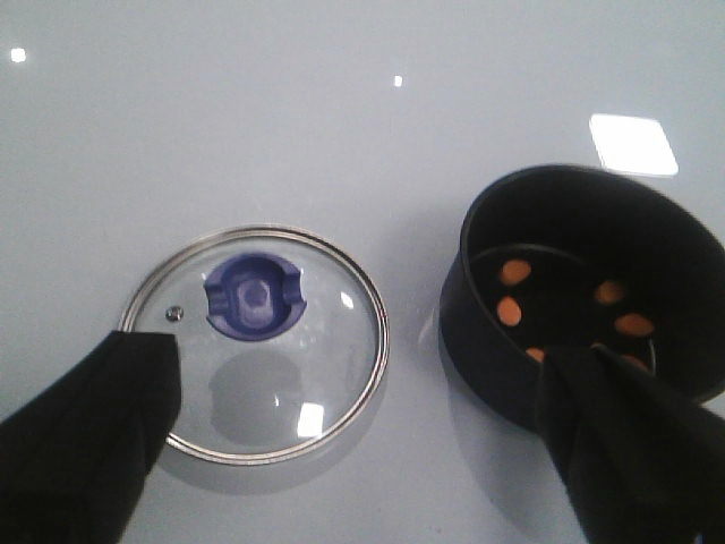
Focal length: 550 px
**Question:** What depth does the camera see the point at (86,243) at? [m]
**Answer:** Depth: 0.397 meters.

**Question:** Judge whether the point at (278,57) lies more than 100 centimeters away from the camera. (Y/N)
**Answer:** N

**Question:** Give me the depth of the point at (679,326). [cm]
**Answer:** 35.8 centimeters or so.

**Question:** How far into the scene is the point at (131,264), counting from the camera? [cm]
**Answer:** About 39.1 centimeters from the camera.

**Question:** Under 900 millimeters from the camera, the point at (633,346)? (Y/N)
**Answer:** Y

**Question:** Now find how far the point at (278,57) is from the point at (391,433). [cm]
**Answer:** I get 37.7 centimeters.

